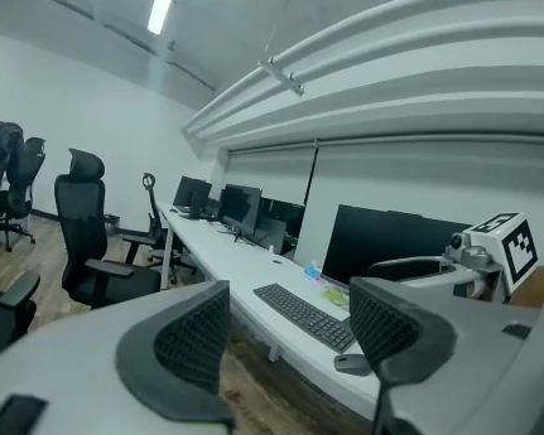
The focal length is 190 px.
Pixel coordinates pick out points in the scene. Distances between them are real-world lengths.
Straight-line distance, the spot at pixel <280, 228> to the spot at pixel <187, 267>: 1.66 metres.
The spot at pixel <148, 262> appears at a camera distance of 2.32 metres.
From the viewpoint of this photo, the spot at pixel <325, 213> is 1.49 metres away.
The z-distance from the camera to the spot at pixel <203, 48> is 2.35 metres.
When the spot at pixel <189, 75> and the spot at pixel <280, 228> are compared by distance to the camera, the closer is the spot at pixel <280, 228>.
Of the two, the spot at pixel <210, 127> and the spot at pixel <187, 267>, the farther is the spot at pixel <210, 127>.
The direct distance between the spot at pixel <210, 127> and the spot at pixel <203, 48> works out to 1.40 metres.
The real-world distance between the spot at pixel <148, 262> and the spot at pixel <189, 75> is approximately 3.48 metres.
